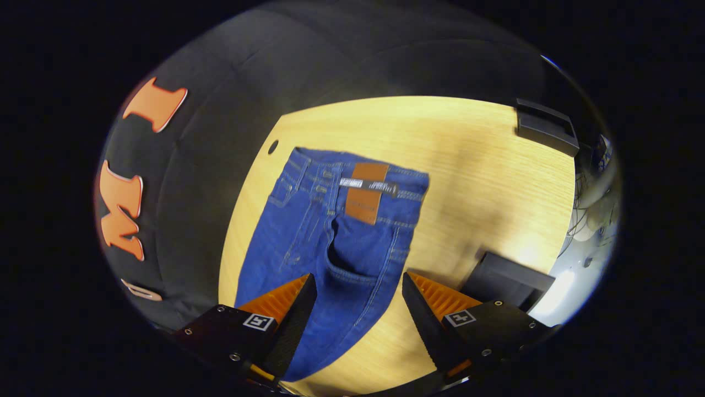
The camera is separated from the jeans near x=331, y=242 by 179 millimeters.
Subtracting the depth of point x=254, y=240 from that of point x=392, y=70 gives 156 millimeters.
The vector from the jeans near x=331, y=242 to point x=392, y=70 has a length of 747 millimeters.
The estimated distance from point x=254, y=240 to the table near x=484, y=166 is 438 millimeters.
Taking depth into account, point x=327, y=133 and point x=389, y=324 are 357 millimeters apart.
Out of point x=389, y=324 and point x=327, y=133, the one further from the camera is point x=327, y=133.
